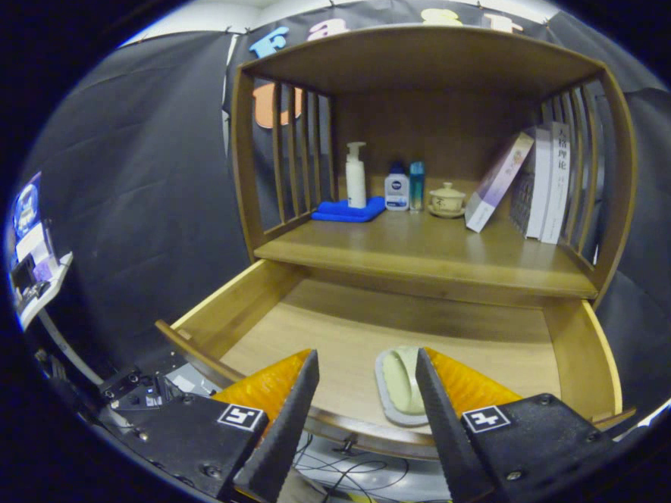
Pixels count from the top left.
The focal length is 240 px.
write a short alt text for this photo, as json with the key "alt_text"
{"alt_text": "fisheye view of a robot gripper in front of a wooden cabinet with books and bottles on its shelf"}
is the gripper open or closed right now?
the gripper is open, with a gap between its two fingers.
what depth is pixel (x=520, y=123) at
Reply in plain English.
Pixel (x=520, y=123) lies at roughly 35.6 centimeters from the camera.
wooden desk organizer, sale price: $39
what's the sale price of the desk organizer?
$39
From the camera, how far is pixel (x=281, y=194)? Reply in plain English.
The z-distance from the camera to pixel (x=281, y=194) is 45.5 centimeters.
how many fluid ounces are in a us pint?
16 fluid ounces
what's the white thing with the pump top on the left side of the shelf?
it's a white pump bottle.
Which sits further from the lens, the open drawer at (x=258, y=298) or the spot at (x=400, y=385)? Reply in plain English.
For the spot at (x=400, y=385) versus the open drawer at (x=258, y=298), the deeper object is the open drawer.
